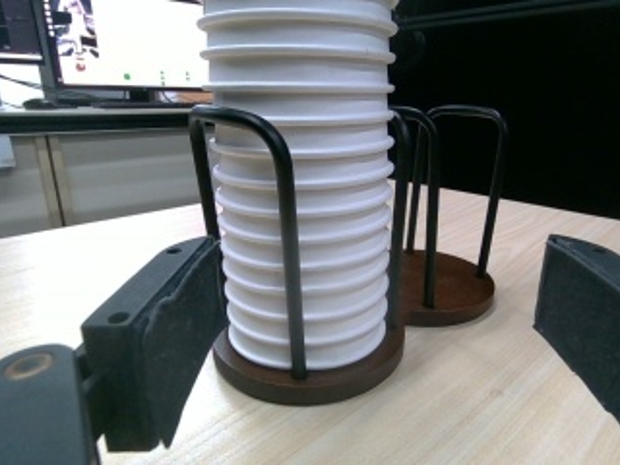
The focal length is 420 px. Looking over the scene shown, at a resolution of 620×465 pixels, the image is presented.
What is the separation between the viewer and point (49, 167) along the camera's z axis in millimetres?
1333

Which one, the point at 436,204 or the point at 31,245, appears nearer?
the point at 436,204

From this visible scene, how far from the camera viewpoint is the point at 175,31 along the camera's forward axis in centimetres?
179.0

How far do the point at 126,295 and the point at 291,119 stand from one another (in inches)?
4.17

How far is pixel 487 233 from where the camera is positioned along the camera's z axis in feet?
0.942

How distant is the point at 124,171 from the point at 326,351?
1460mm

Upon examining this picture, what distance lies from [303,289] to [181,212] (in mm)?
377

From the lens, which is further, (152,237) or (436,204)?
(152,237)

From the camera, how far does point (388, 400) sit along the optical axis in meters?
0.197

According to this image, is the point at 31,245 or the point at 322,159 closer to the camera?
the point at 322,159

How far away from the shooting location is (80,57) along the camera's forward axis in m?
1.604

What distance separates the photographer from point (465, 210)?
1.708 feet

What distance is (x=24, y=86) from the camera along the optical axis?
1.589 meters

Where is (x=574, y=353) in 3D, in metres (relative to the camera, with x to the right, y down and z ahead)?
(0.054, 0.025, 0.082)

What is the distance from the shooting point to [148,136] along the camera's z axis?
1.503 meters

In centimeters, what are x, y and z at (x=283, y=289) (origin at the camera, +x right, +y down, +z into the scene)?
(-1.1, 2.5, 18.7)

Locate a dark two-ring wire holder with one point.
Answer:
(314, 372)

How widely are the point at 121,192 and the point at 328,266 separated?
1469 mm
